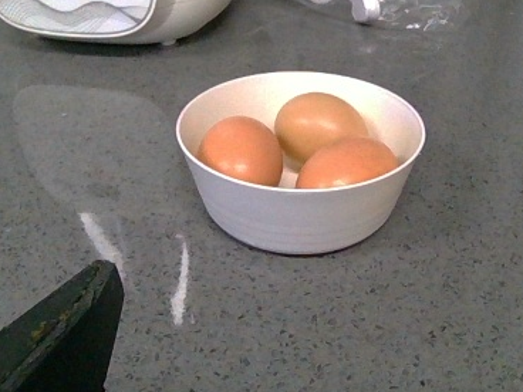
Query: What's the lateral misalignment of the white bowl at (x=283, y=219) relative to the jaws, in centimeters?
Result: Roughly 1.3 cm to the left for the white bowl at (x=283, y=219).
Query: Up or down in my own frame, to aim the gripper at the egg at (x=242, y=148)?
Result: For pointing at the egg at (x=242, y=148), the required vertical shift in the tool frame is down.
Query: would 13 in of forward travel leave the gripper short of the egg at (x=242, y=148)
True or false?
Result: False
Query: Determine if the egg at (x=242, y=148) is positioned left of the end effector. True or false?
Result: True
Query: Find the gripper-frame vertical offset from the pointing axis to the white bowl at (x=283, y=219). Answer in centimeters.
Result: The up/down move of the end effector in its own frame that lines it up with the white bowl at (x=283, y=219) is 7.4 cm down.
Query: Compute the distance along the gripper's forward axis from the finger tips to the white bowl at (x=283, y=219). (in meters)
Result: About 0.116 m.
